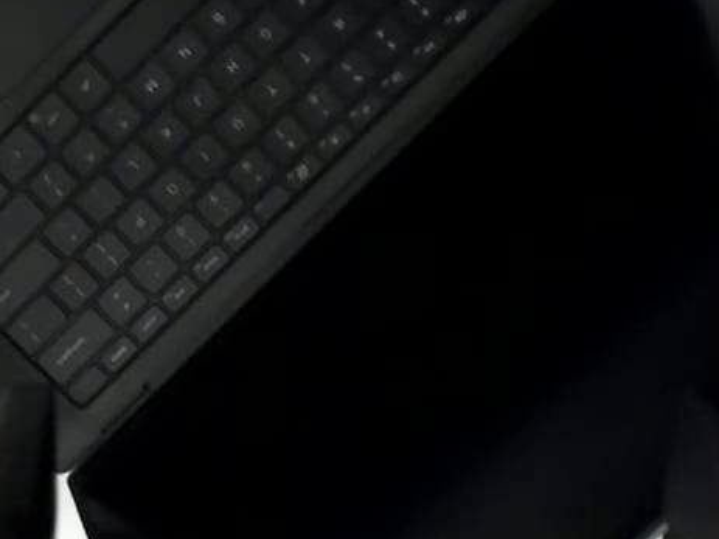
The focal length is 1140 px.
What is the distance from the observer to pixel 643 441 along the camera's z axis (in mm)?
283

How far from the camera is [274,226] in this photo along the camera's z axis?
464mm

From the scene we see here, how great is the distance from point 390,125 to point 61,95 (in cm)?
13.3

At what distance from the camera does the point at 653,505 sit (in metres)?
0.267

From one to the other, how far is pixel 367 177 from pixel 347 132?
21 millimetres

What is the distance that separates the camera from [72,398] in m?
0.454

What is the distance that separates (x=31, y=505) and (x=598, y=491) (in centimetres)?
18.2

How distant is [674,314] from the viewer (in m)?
0.308

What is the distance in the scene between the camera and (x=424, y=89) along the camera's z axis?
474 millimetres

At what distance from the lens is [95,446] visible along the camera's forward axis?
0.459 m

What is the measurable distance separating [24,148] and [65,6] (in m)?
0.059

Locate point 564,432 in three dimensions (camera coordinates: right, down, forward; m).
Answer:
(0.050, 0.041, 0.300)

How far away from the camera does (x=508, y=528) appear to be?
0.286 metres

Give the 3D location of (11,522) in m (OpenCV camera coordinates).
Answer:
(-0.037, 0.028, 0.118)

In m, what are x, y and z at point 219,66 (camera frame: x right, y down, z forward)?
(-0.056, -0.081, 0.456)

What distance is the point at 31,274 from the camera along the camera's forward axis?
44.7 centimetres
